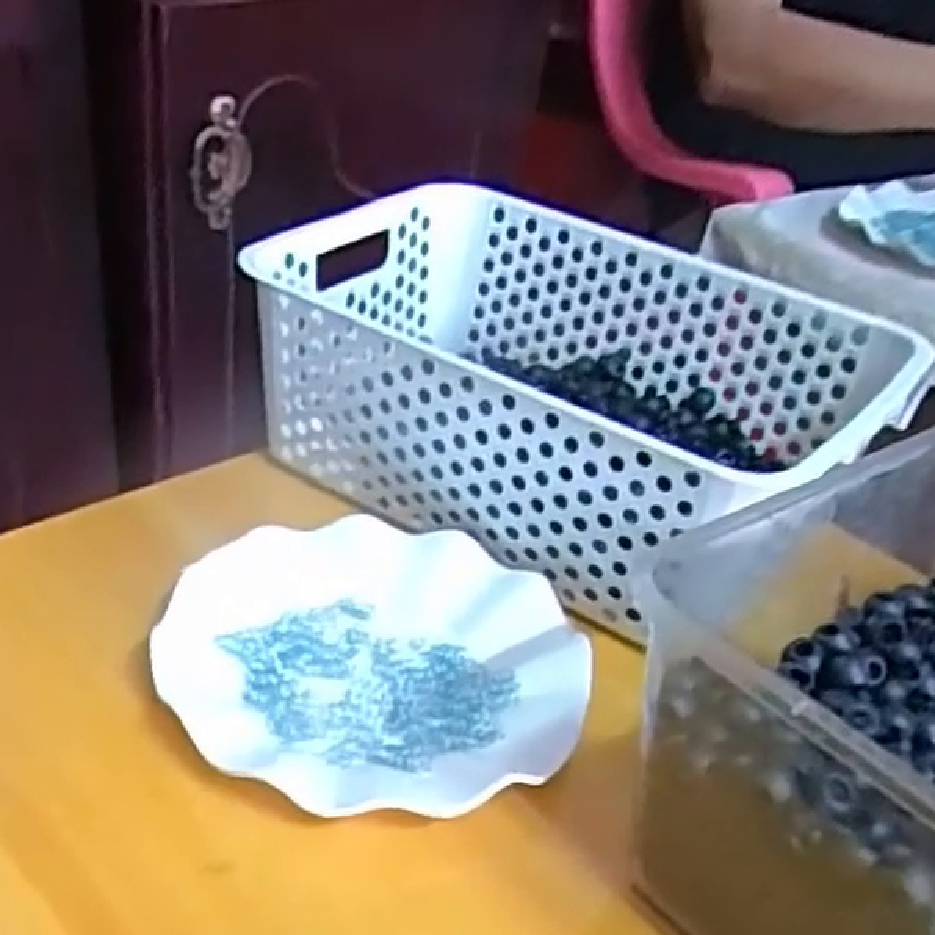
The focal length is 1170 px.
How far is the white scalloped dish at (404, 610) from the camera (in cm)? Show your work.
Edge pixels: (150, 665), (592, 665)
Real size ≈ 19.6 cm
Size in the image = 592 - 150 = 442 px
Distance = focal length * real size / size in the image = 1170 * 19.6 / 442 = 51.9 cm
